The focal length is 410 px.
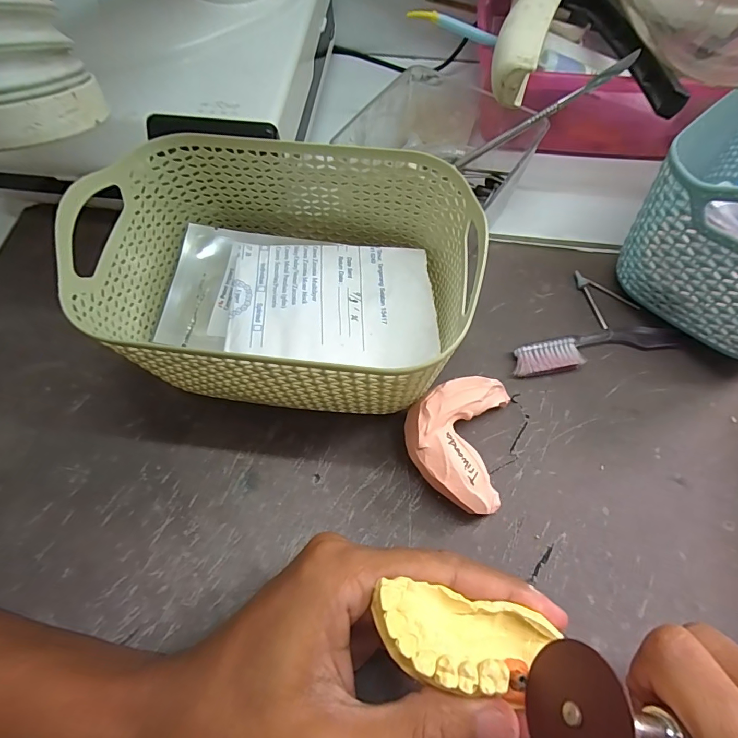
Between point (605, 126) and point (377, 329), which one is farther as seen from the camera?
point (605, 126)

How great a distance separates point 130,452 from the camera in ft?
0.735

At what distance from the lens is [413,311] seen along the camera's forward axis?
21.7 centimetres

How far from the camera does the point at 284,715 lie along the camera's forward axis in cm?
12.6

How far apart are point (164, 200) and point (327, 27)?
209mm

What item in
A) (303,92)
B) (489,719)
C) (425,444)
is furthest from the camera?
(303,92)

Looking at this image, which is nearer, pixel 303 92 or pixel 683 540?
pixel 683 540

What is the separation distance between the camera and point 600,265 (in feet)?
0.881

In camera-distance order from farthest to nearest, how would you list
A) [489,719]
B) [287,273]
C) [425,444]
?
[287,273]
[425,444]
[489,719]

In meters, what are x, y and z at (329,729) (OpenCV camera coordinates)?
(-0.012, 0.108, 0.124)

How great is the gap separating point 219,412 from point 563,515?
19.0cm

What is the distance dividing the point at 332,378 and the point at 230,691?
10.8 cm

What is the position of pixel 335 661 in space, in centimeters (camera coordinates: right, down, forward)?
(-1.1, 9.8, 13.9)

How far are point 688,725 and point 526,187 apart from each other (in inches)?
11.51

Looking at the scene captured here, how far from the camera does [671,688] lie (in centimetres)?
12.2

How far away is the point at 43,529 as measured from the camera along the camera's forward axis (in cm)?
20.9

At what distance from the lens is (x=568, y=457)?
22.3cm

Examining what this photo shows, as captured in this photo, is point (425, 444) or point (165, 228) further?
point (165, 228)

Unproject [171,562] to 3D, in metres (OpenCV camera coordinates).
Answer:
(-0.096, 0.094, 0.203)

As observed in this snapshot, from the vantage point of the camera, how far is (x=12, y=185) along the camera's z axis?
28.0 cm

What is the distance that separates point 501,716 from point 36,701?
0.501 ft

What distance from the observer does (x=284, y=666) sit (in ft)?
0.429

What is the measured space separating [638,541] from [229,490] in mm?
209
